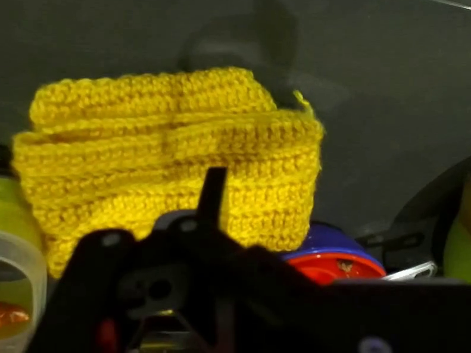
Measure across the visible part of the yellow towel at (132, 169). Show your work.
Physical span ≈ 16.6 cm
Edge pixels: (21, 182), (319, 148)
Apparent span = sqrt((319 - 21)^2 + (182 - 148)^2) = 300 px
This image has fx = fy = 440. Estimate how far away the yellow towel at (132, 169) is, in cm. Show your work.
Distance = focal length * physical span / apparent span = 440 * 16.6 / 300 = 24.3 cm
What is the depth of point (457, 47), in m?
0.281
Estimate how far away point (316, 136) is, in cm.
25.7
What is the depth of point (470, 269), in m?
0.309
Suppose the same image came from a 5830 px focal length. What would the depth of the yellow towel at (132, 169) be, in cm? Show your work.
Distance = focal length * physical span / apparent span = 5830 * 16.6 / 300 = 322.6 cm
